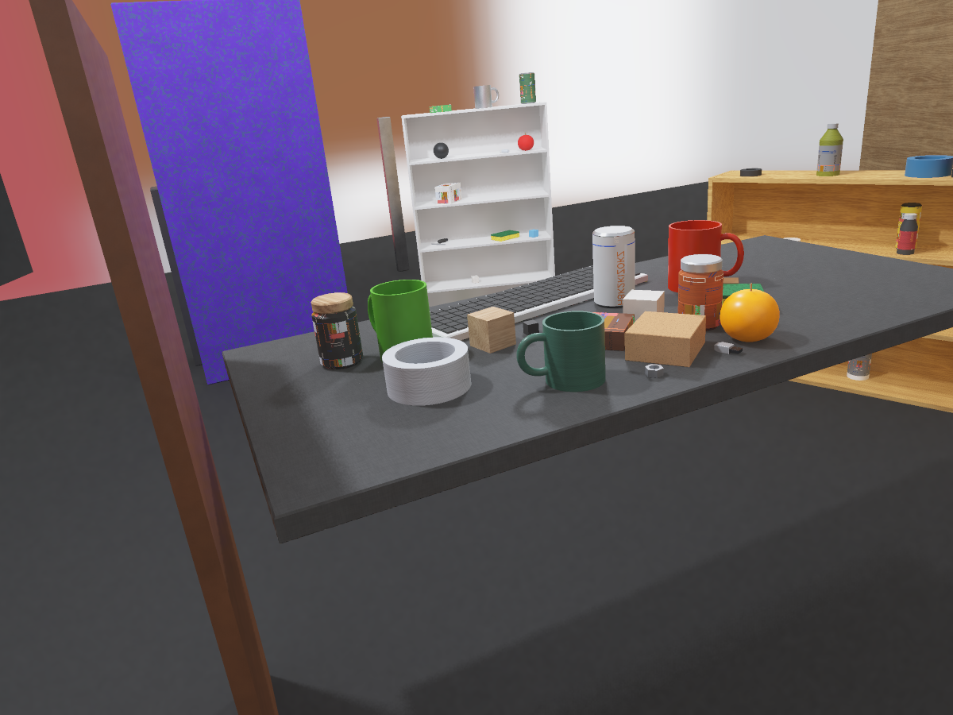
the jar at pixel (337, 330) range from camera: 91.8cm
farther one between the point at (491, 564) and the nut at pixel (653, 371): the point at (491, 564)
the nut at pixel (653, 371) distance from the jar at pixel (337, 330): 42.1cm
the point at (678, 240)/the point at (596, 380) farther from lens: the point at (678, 240)
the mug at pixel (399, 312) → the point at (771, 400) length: 165.8cm
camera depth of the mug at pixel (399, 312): 90.7cm
